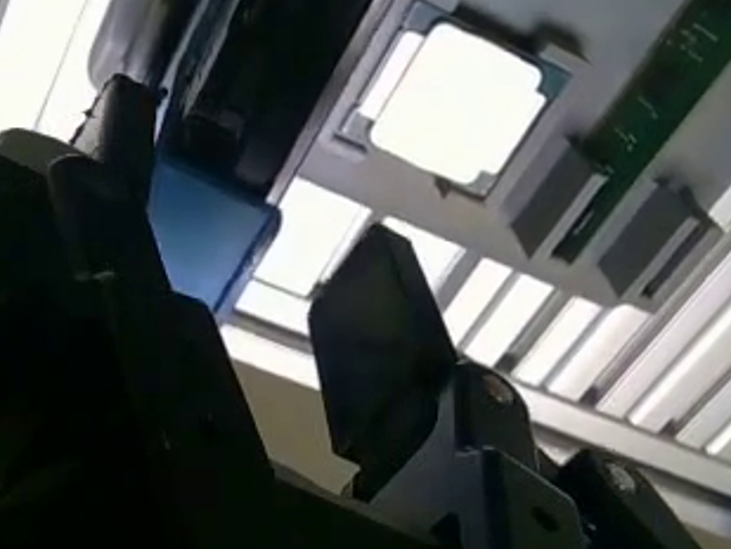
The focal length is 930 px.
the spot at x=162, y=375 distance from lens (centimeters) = 8.1
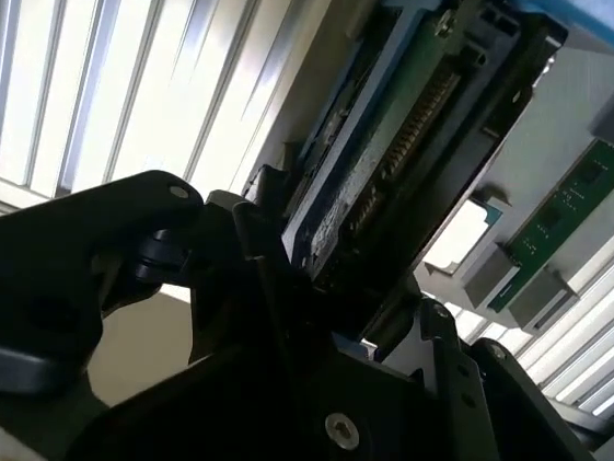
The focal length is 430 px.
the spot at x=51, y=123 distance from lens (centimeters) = 22.8
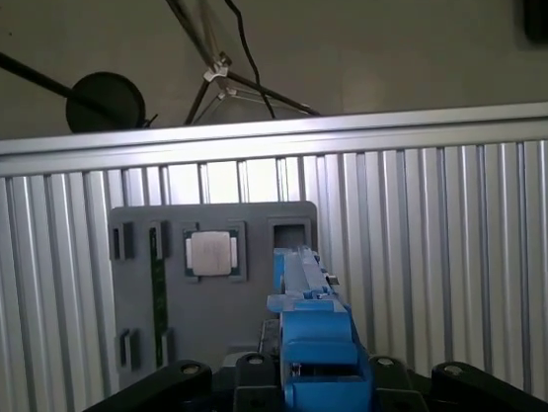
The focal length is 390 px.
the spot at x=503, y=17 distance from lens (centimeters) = 118.7
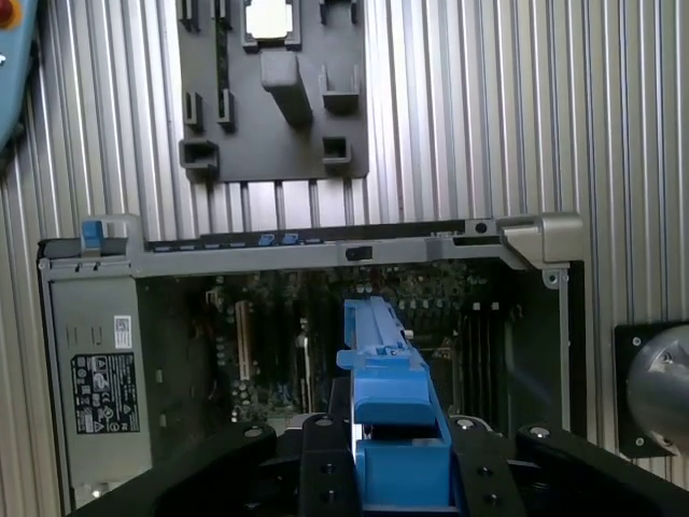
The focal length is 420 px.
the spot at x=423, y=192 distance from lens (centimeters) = 48.0
